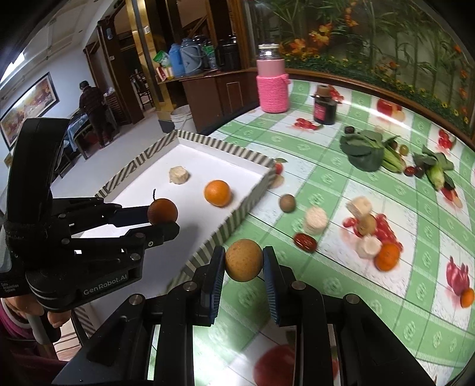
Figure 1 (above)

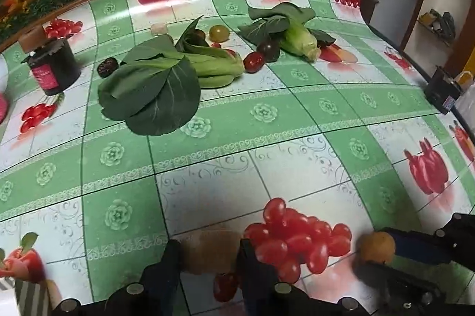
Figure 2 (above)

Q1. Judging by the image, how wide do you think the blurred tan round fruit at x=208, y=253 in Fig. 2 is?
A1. 2.8 centimeters, roughly.

